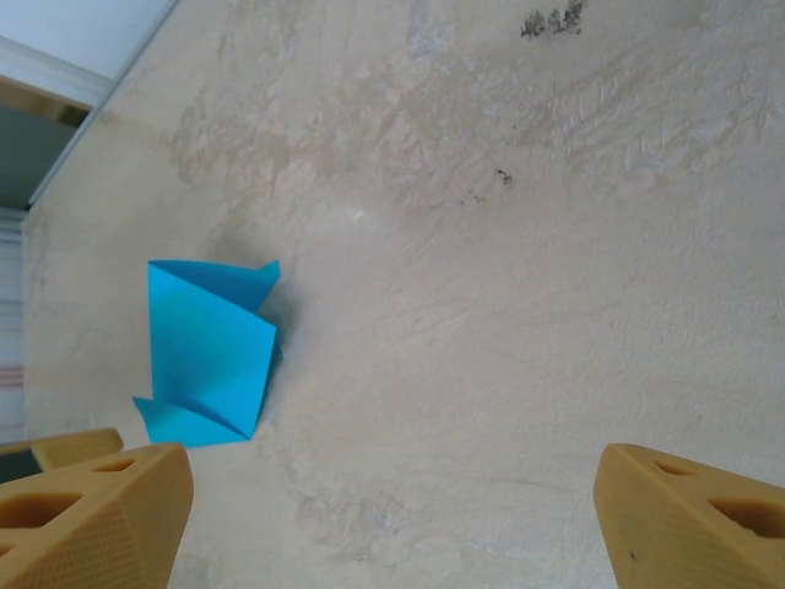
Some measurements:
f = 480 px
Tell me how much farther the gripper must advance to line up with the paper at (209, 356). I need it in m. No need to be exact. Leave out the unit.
0.20
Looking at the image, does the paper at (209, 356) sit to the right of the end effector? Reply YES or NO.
NO.
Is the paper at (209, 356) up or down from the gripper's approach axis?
down
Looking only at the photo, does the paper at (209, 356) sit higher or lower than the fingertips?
Higher.
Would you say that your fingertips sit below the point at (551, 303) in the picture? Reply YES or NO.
YES.
